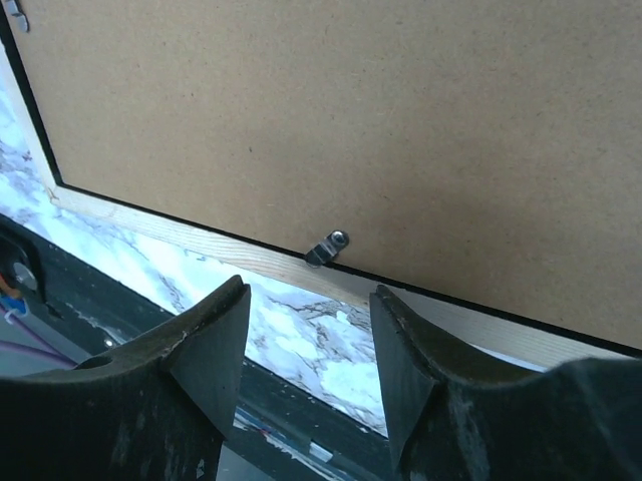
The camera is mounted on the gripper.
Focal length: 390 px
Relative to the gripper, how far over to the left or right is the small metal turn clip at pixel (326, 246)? Right: 0.7 centimeters.
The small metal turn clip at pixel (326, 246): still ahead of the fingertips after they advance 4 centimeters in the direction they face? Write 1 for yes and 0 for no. 0
